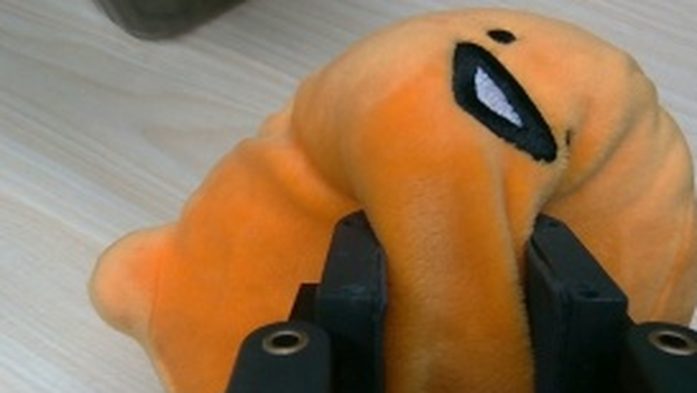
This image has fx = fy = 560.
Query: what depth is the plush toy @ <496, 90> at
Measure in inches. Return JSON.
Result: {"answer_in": 3.7}
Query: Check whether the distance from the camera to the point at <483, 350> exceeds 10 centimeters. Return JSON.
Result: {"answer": false}
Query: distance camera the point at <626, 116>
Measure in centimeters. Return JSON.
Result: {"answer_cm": 10.6}
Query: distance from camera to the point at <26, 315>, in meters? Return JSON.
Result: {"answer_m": 0.219}
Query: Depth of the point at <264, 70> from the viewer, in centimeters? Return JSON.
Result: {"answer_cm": 27.3}
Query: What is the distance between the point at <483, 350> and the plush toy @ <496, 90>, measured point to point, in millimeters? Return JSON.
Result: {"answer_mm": 44}
